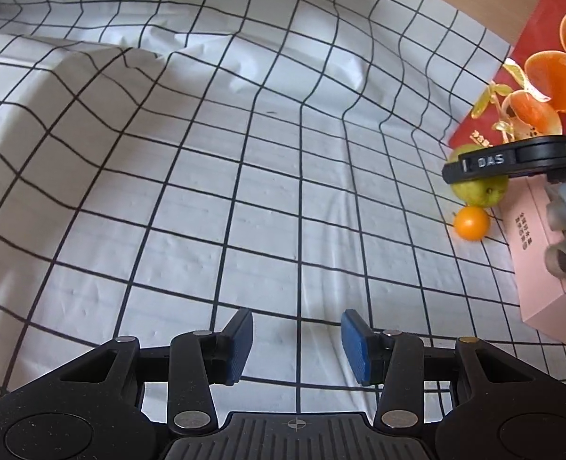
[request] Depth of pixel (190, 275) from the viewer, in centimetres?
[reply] 18.8 centimetres from the camera.
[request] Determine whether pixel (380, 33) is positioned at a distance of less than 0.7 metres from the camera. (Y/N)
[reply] Y
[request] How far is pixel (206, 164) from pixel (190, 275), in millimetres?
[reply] That's roughly 91 millimetres.
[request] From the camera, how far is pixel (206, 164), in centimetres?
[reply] I'd say 24.5 centimetres.
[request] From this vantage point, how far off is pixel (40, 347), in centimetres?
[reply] Approximately 13.2 centimetres.
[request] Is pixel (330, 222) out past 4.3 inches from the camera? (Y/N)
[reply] Y
